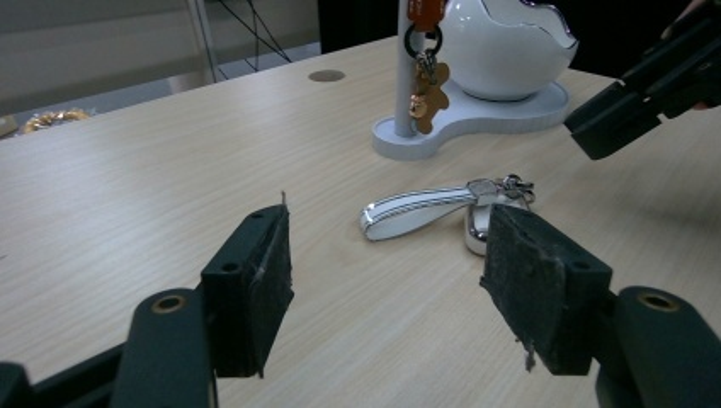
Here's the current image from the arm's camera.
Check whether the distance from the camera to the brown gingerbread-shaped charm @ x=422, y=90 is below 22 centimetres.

no

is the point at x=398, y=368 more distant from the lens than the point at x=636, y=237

no

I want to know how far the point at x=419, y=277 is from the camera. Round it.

21 centimetres

